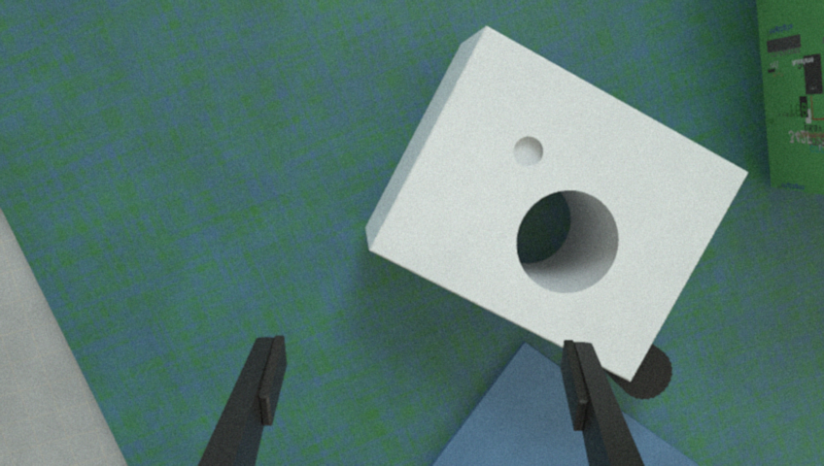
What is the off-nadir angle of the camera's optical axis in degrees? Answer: approximately 9 deg
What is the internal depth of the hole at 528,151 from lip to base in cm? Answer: approximately 0.3 centimetres
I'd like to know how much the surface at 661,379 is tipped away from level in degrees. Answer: approximately 0 deg
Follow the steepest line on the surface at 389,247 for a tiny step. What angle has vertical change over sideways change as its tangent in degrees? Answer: approximately 0 deg
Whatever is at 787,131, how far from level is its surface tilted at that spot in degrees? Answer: approximately 90 deg
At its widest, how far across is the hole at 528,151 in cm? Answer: approximately 1.0 centimetres
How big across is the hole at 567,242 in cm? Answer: approximately 3.4 centimetres
